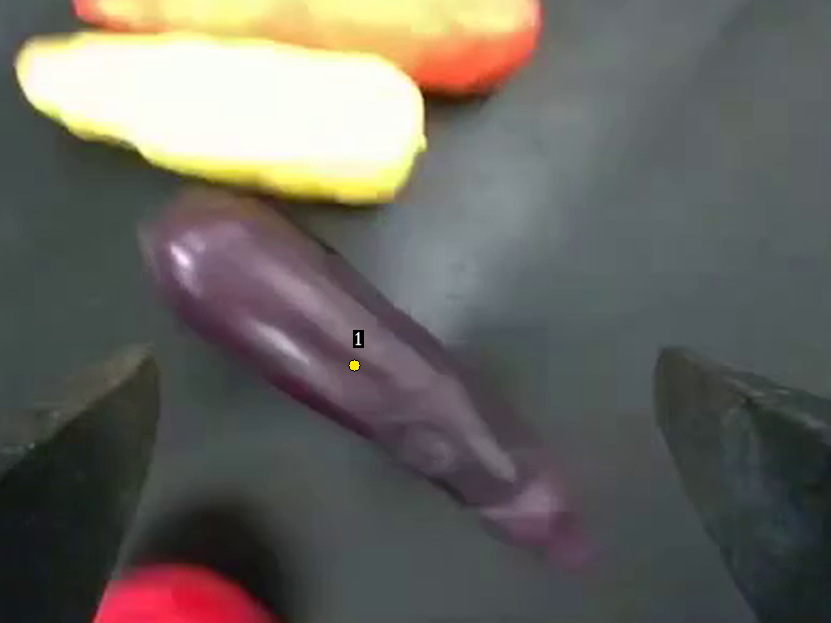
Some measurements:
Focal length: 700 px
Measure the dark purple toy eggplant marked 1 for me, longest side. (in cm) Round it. 15
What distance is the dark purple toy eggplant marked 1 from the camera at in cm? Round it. 18
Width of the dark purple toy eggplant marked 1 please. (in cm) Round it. 4
